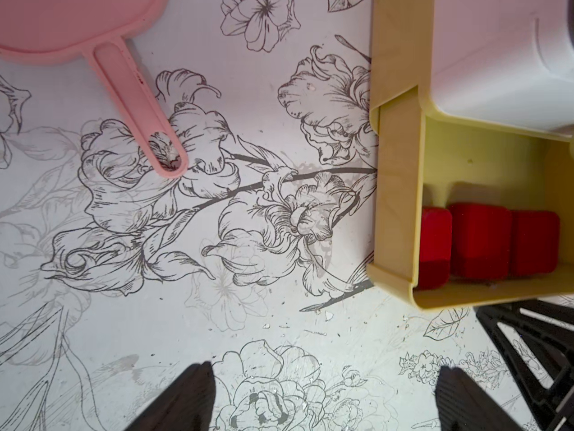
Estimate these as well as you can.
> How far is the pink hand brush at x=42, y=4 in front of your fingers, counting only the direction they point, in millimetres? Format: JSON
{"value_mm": 133}
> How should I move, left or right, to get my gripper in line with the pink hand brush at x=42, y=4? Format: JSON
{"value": "left"}
